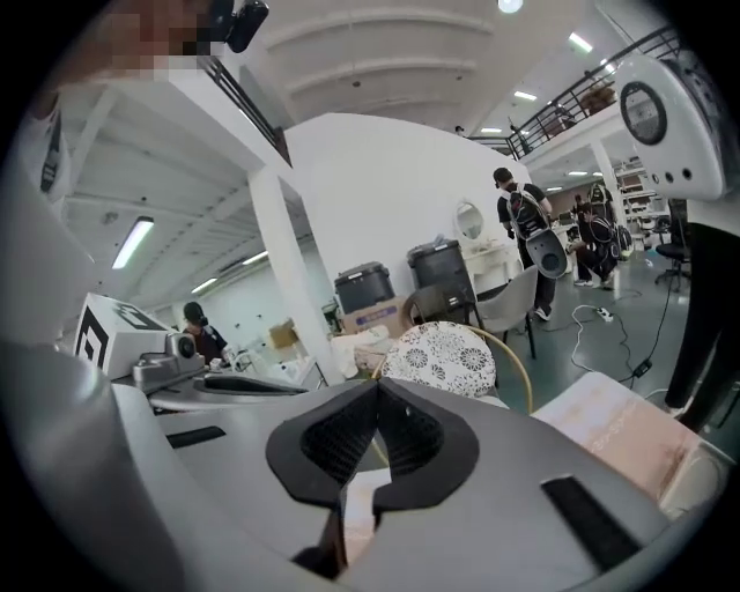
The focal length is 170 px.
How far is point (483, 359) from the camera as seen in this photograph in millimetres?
525

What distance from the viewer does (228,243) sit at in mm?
2936

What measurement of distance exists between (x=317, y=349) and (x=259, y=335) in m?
3.932

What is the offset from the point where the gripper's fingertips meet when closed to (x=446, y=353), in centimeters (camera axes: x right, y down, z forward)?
(26.5, 15.5, 47.2)

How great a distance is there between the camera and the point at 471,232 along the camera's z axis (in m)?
2.378

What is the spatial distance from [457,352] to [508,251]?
8.044 ft

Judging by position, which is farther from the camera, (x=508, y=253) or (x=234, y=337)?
(x=234, y=337)

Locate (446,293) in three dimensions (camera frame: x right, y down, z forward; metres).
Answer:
(0.734, -0.017, 1.689)

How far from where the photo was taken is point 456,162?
7.076ft

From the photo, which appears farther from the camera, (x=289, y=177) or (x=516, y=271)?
(x=516, y=271)

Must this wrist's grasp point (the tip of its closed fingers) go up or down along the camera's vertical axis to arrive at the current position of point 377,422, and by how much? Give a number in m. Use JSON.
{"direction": "down", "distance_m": 0.029}

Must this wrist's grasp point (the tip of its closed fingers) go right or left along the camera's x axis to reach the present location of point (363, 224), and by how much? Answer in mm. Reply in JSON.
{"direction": "left", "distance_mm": 137}

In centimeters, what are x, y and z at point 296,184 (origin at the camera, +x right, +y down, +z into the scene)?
(-110.6, -157.4, 213.0)

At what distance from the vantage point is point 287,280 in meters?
1.490

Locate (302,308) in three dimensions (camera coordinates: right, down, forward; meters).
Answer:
(-0.652, 0.122, 1.516)

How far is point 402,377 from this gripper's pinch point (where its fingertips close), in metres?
0.540

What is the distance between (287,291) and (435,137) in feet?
9.981

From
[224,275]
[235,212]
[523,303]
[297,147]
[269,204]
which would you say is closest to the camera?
[523,303]

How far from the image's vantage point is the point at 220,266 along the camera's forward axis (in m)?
3.479

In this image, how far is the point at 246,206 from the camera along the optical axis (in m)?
1.868

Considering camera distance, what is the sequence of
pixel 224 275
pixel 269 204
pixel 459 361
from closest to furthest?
pixel 459 361 < pixel 269 204 < pixel 224 275

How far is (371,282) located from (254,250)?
3.584 metres

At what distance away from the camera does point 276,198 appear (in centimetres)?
143.3

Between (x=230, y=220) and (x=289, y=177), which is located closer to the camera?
(x=289, y=177)

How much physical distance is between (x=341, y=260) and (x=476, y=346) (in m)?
2.090

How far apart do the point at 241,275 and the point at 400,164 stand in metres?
4.595

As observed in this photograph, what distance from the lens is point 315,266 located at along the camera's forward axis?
151.28 inches
